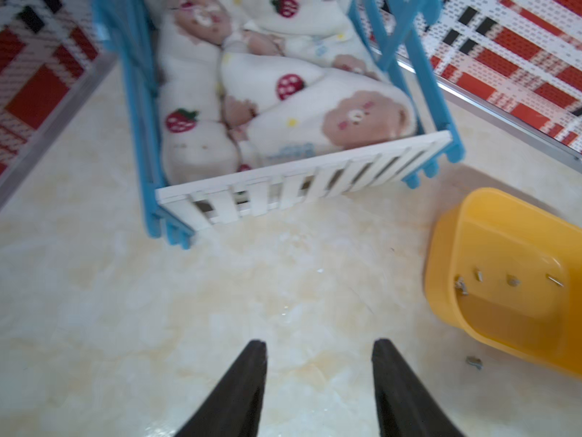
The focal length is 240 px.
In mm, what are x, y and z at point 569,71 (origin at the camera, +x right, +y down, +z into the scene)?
(422, -208, 324)

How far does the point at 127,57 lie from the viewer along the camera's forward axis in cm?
21.5

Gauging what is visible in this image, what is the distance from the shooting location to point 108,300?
26.6 cm

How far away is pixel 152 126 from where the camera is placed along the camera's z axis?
23.2cm

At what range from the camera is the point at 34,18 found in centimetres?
29.2

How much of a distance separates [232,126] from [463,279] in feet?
1.13

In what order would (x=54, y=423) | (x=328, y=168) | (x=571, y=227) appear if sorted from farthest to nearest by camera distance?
(x=571, y=227) > (x=54, y=423) > (x=328, y=168)

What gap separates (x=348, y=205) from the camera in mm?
313

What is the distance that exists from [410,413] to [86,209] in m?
0.34

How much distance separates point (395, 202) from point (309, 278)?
152mm

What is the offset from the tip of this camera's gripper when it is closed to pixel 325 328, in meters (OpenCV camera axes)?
(0.031, 0.068, 0.183)

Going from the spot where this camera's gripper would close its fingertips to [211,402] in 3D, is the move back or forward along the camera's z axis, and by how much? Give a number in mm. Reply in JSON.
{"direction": "back", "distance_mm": 28}

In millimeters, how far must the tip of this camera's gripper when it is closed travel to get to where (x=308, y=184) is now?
176

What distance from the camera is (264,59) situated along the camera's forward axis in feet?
0.89

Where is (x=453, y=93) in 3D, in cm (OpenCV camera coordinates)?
(28.9, -20.7, 40.3)

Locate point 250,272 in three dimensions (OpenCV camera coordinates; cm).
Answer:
(-4.3, 5.7, 28.4)

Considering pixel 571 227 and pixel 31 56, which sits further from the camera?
pixel 31 56

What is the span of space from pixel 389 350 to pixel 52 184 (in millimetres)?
354

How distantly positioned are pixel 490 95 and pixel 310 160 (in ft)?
1.39

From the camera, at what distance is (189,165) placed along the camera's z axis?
24.6 centimetres

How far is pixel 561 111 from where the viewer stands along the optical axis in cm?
37.5

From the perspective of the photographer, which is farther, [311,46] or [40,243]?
[311,46]

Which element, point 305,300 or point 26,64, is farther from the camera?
point 26,64

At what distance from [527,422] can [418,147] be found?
0.35 m

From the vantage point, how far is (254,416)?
85 mm

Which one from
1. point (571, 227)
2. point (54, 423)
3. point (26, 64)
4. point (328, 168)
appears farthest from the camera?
point (26, 64)

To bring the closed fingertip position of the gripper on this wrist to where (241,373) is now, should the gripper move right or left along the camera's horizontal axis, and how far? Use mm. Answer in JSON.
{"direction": "left", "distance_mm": 25}
